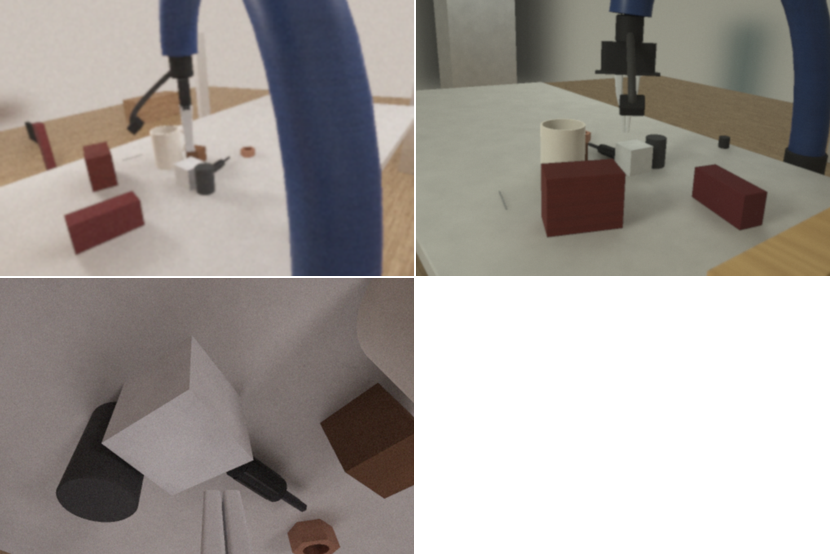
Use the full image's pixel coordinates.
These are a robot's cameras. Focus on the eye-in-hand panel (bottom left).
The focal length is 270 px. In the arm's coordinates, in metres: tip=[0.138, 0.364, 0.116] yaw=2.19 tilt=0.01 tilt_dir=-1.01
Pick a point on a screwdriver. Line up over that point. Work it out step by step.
Screwdriver: pixel (265, 483)
Where the gripper would land: (217, 459)
Offset right in the image: about 0.039 m
Offset up in the image: about -0.062 m
Image right, in the arm's axes = (cos(yaw), sin(yaw)) = (cos(2.19), sin(2.19)) = (-0.580, 0.814)
Image up, in the arm's axes = (-sin(yaw), cos(yaw)) = (-0.814, -0.580)
Move = offset right * image right + offset up * image up = 0.039 * (-0.580, 0.814) + (-0.062) * (-0.814, -0.580) = (0.028, 0.068) m
Goal = tip + move = (0.138, 0.364) + (0.028, 0.068) = (0.166, 0.432) m
Distance to move = sqrt(0.028^2 + 0.068^2) = 0.074 m
Lined up before moving (within 0.02 m)? 0.074 >= 0.02, so no
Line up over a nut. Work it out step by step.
Nut: pixel (310, 536)
Where the gripper would land: (217, 459)
Offset right in the image: about 0.095 m
Offset up in the image: about -0.150 m
Image right, in the arm's axes = (cos(yaw), sin(yaw)) = (cos(2.19), sin(2.19)) = (-0.580, 0.814)
Image up, in the arm's axes = (-sin(yaw), cos(yaw)) = (-0.814, -0.580)
Move = offset right * image right + offset up * image up = 0.095 * (-0.580, 0.814) + (-0.150) * (-0.814, -0.580) = (0.067, 0.164) m
Goal = tip + move = (0.138, 0.364) + (0.067, 0.164) = (0.205, 0.528) m
Distance to move = sqrt(0.067^2 + 0.164^2) = 0.177 m
Lined up before moving (within 0.02 m)? 0.177 >= 0.02, so no
